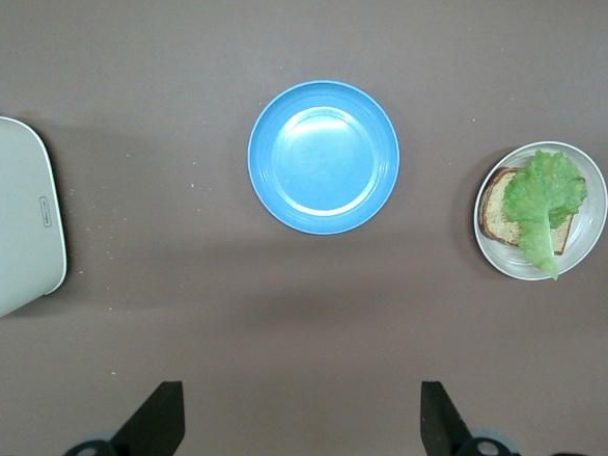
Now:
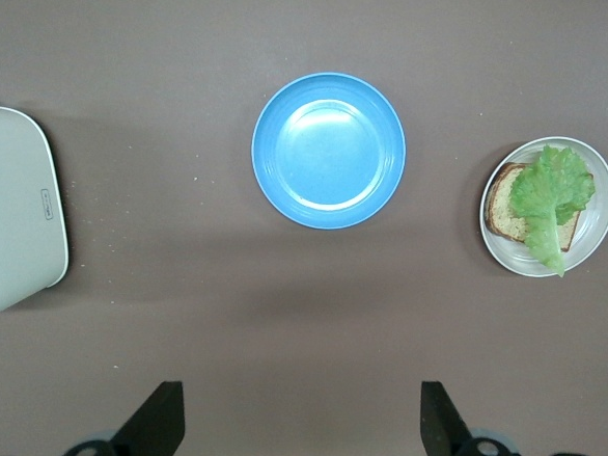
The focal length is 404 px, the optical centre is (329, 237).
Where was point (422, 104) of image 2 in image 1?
[416, 110]
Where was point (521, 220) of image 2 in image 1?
[514, 224]
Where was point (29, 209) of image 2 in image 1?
[28, 217]
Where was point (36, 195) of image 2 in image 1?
[35, 203]
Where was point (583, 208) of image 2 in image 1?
[576, 211]
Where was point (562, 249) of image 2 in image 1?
[556, 253]
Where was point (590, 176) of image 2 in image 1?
[583, 180]
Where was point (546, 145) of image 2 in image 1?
[538, 150]
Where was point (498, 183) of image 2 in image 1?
[491, 187]
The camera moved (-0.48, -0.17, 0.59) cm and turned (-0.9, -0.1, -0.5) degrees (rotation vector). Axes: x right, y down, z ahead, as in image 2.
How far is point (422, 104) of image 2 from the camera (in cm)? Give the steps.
Same point in image 1: (416, 110)
Lens distortion: small
Without the rotation = (416, 110) rotated by (0.9, 0.1, 0.5) degrees = (418, 104)
Disparity in x = 418 - 422 = -4 px, too small to triangulate
Estimated depth ~ 54.0 cm
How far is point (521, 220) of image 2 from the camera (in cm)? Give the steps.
Same point in image 1: (514, 224)
Lens distortion: small
Without the rotation = (514, 224) rotated by (0.9, 0.1, 0.5) degrees = (515, 219)
Disparity in x = 515 - 521 = -6 px, too small to triangulate
Estimated depth ~ 56.1 cm
